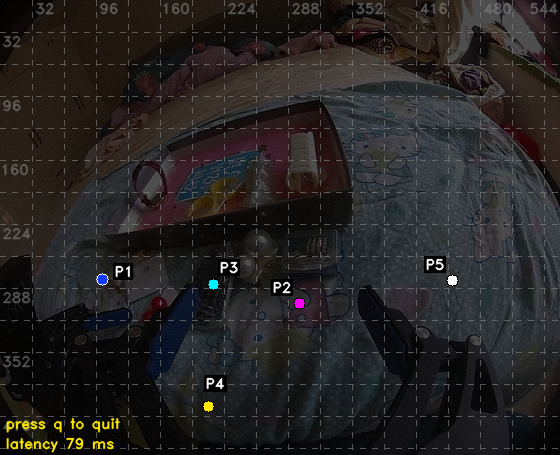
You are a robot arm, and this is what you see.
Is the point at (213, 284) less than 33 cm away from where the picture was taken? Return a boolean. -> true
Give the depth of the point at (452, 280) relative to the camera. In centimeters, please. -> 11.8 cm
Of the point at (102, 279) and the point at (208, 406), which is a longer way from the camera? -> the point at (102, 279)
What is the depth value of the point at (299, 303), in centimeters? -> 15.6 cm
